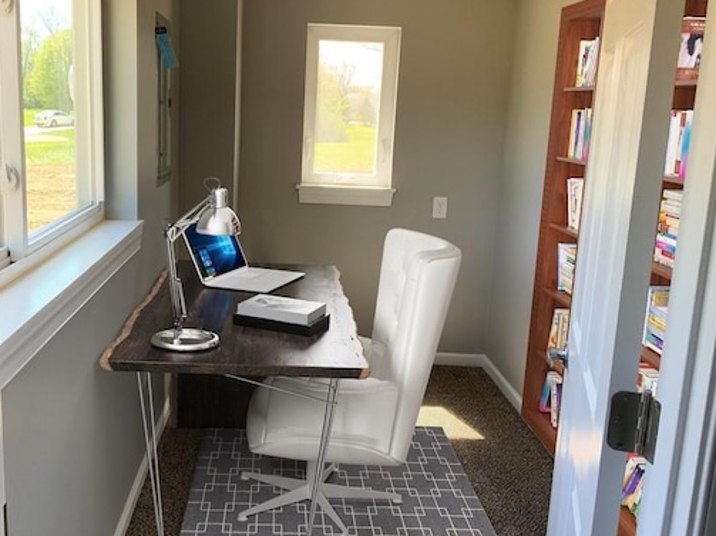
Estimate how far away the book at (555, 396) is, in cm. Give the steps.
Opposite edges: (554, 371), (557, 427)
True span: about 24.8 cm
Span in the image = sqrt((557 - 554)^2 + (427 - 371)^2) = 56 px
Focal length: about 730 px
Distance from the camera = focal length * true span / span in the image = 730 * 24.8 / 56 = 323.3 cm
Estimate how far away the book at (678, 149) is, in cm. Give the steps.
Opposite edges: (682, 110), (675, 177)
True span: about 20.4 cm
Span in the image = sqrt((682 - 675)^2 + (177 - 110)^2) = 67 px
Distance from the camera = focal length * true span / span in the image = 730 * 20.4 / 67 = 222.3 cm
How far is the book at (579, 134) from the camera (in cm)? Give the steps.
Opposite edges: (584, 107), (579, 160)
True span: about 22.7 cm
Span in the image = sqrt((584 - 579)^2 + (160 - 107)^2) = 53 px
Distance from the camera = focal length * true span / span in the image = 730 * 22.7 / 53 = 312.7 cm
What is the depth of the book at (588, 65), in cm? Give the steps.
Opposite edges: (589, 39), (584, 88)
True span: about 20.4 cm
Span in the image = sqrt((589 - 584)^2 + (88 - 39)^2) = 49 px
Distance from the camera = focal length * true span / span in the image = 730 * 20.4 / 49 = 303.9 cm
